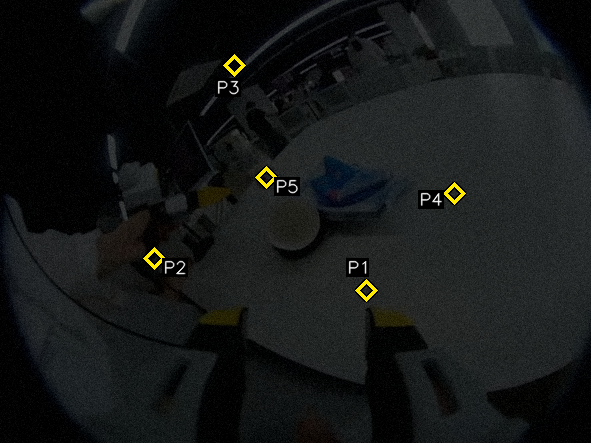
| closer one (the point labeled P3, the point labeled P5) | the point labeled P5 |
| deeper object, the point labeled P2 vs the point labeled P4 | the point labeled P2 |
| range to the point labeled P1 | 19.0 centimetres |
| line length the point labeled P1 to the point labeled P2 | 193.8 centimetres |
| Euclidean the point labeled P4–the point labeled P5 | 35.9 centimetres |
